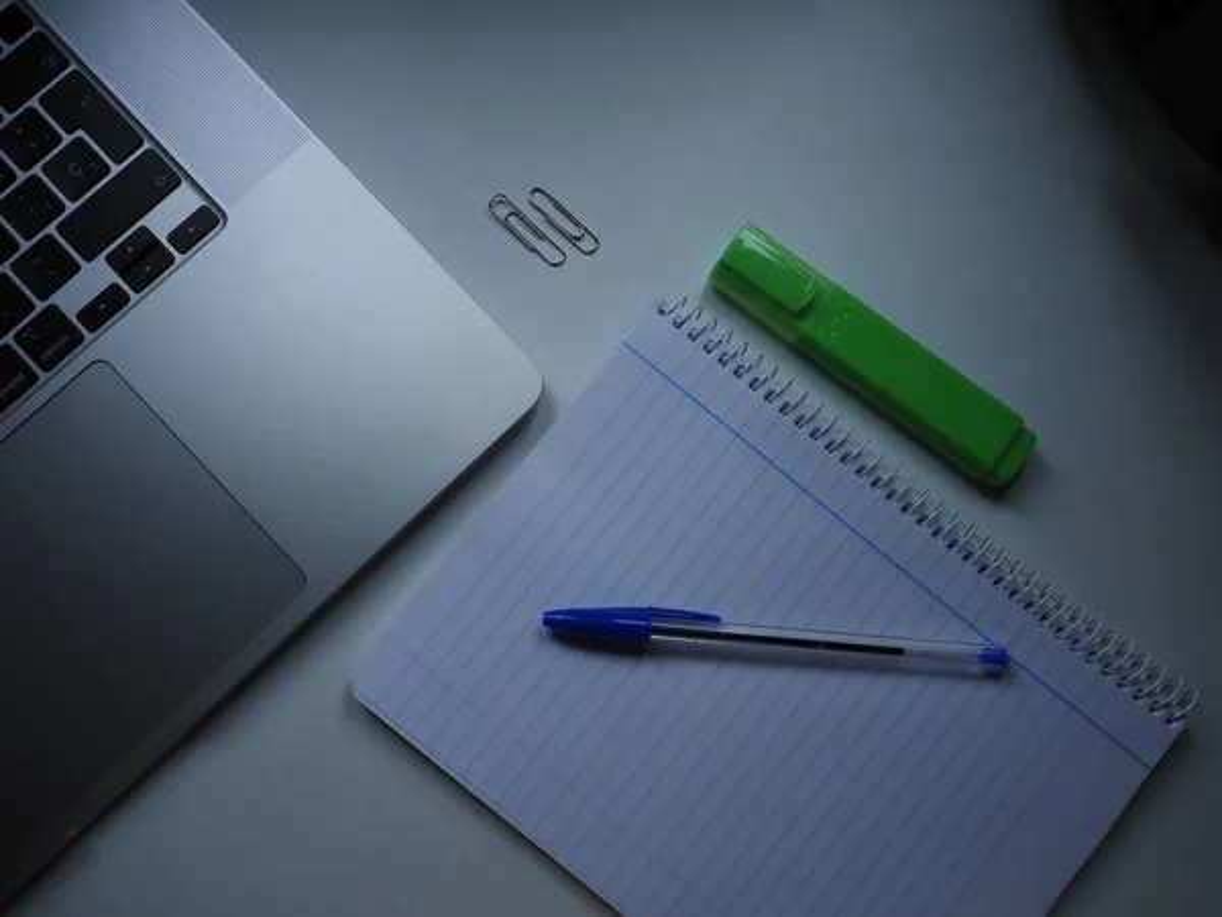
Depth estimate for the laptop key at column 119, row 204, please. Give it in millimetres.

Roughly 609 mm from the viewpoint.

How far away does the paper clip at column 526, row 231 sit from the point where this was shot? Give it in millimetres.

Somewhere near 647 mm.

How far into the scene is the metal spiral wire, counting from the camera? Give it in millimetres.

About 636 mm.

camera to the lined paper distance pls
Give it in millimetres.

Estimated at 621 mm.

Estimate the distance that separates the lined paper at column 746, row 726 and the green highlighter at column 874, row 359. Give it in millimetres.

Roughly 124 mm.

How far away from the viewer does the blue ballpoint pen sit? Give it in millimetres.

Estimated at 624 mm.

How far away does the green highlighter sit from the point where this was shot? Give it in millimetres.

Around 637 mm.

